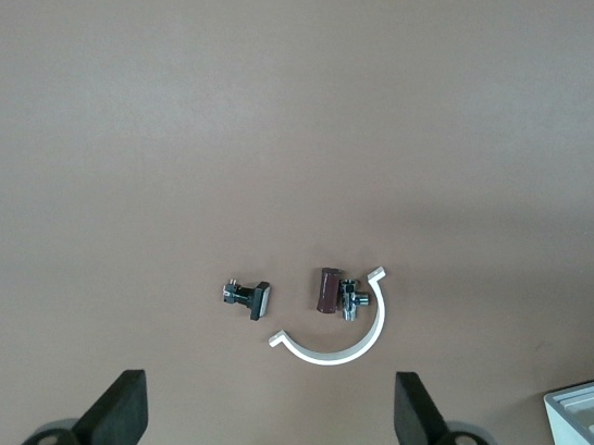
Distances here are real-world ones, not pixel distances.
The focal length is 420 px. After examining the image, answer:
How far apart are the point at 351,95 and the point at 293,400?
0.46 metres

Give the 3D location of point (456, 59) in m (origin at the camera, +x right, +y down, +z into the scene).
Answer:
(0.210, -0.215, 0.559)

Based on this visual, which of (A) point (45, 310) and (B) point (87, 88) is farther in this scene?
(A) point (45, 310)

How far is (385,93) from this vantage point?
1.867 feet

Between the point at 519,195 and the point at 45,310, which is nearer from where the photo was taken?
the point at 519,195

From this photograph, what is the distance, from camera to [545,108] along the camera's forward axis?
56.7cm

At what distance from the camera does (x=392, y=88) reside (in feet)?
1.86

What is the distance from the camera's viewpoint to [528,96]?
1.853 feet

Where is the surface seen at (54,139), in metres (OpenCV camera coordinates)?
(-0.339, -0.116, 0.591)

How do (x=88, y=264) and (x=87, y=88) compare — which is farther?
(x=88, y=264)

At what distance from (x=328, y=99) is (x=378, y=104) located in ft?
0.22

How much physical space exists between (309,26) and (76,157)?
0.37 m

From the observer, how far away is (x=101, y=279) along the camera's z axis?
624 millimetres

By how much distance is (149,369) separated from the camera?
2.122 feet

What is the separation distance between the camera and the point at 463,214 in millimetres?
594

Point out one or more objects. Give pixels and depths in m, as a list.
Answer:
- white curved clip (368, 341): 0.609 m
- brown fitting (326, 293): 0.598 m

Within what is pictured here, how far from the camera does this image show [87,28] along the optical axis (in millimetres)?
565

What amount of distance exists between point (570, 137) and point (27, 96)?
745 mm
